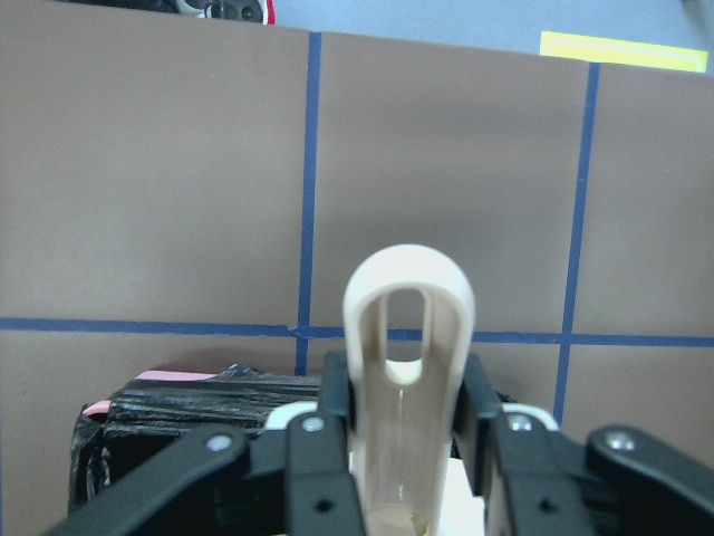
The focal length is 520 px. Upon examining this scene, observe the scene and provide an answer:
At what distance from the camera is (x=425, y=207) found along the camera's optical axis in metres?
0.43

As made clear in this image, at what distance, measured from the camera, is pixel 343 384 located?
13.2 centimetres

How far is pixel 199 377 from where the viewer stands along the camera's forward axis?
15.91 inches

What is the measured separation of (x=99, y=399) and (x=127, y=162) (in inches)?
7.31

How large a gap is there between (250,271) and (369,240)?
0.10m

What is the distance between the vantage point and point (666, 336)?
1.528 feet

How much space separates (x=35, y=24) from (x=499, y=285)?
1.351 ft

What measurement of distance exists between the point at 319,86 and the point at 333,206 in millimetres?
94

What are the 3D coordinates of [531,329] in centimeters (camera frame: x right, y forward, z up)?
(14.8, 45.1, -5.5)

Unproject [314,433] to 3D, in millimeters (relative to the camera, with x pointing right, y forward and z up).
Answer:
(-10, 104, -34)

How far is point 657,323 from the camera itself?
463mm

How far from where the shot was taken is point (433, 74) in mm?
417

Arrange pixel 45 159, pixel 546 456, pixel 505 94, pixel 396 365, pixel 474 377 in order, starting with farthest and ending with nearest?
pixel 505 94, pixel 45 159, pixel 396 365, pixel 474 377, pixel 546 456

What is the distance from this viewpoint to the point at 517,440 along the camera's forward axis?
0.330 ft

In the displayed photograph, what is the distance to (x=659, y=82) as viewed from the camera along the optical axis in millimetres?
446

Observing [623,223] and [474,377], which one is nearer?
[474,377]

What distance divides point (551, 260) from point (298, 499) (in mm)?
406

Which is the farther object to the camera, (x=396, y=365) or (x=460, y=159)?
(x=460, y=159)

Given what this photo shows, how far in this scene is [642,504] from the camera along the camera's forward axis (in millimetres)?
96

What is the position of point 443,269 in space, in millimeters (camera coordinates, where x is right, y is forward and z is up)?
(19, 122, -1)

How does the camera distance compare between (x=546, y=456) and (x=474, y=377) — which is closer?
(x=546, y=456)

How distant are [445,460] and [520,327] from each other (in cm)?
31.8

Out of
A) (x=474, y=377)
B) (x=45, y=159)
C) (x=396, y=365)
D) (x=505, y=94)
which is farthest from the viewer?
(x=505, y=94)
